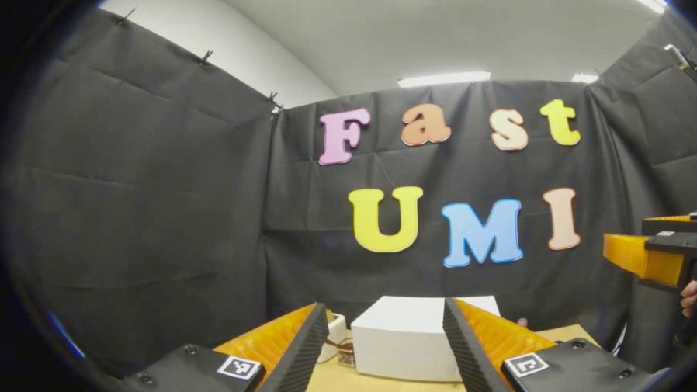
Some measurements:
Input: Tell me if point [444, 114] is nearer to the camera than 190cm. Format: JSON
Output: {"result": true}
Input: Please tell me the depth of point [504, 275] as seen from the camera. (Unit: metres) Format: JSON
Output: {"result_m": 0.886}
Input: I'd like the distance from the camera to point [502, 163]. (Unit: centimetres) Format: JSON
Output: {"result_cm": 100.2}
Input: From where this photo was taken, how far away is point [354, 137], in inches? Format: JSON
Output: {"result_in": 53.1}
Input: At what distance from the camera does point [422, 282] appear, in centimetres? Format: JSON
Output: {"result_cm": 102.5}
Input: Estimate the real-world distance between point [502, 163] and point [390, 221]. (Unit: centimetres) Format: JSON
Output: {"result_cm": 63.4}
